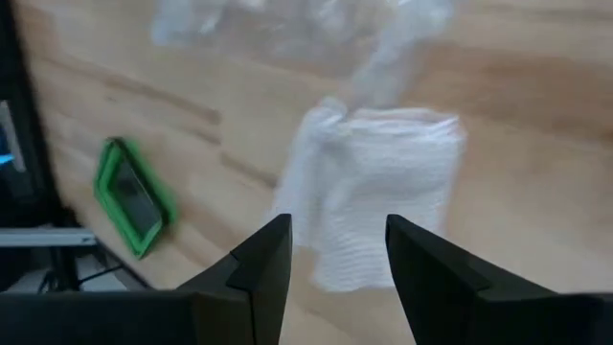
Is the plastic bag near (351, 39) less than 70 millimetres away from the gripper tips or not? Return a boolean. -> false
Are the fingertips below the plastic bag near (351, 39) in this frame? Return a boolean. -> true
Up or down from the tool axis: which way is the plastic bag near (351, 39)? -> up
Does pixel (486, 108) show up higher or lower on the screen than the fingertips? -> higher
